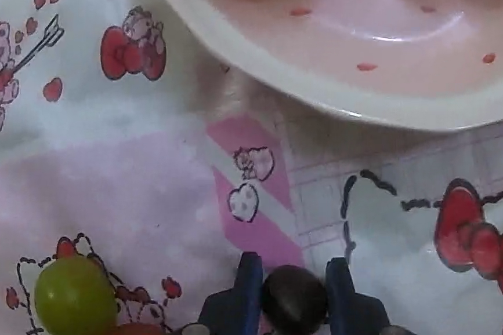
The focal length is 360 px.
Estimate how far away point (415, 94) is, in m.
0.121
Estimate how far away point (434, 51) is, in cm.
13.8
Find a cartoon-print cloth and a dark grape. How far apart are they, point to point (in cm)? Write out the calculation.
Cartoon-print cloth: pixel (127, 152), depth ~ 11.9 cm
Dark grape: pixel (293, 307), depth ~ 11.2 cm
Offset in the image plane ~ 7.9 cm
Depth offset = 11.9 - 11.2 = 0.7 cm
Straight-line distance = sqrt(offset in the image plane**2 + depth offset**2) = sqrt(7.9**2 + 0.7**2) = 7.9 cm
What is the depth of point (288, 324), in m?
0.112
